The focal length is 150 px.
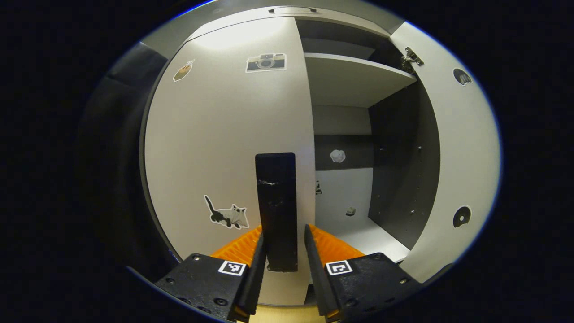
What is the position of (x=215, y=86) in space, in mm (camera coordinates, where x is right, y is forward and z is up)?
(-89, 137, 109)

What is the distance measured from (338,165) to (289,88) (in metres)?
0.33

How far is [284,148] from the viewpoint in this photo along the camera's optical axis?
0.458 ft

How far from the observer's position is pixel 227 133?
0.463ft

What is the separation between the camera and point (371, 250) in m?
0.25

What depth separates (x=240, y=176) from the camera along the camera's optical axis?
14.4 centimetres

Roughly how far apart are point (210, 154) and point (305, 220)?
0.432ft

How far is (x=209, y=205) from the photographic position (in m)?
0.15

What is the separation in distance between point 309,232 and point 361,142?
0.40m

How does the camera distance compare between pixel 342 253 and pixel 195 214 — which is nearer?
pixel 342 253

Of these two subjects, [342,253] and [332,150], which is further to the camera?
[332,150]

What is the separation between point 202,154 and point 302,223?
14.2 centimetres

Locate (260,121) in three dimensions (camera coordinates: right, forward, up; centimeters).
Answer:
(-2.8, 13.9, 4.9)

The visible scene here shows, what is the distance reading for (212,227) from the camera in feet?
0.49

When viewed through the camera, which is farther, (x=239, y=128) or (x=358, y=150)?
(x=358, y=150)

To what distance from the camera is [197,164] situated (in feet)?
0.47

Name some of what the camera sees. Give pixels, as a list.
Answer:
- lit shelf (354, 78)

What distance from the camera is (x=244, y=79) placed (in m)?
0.14
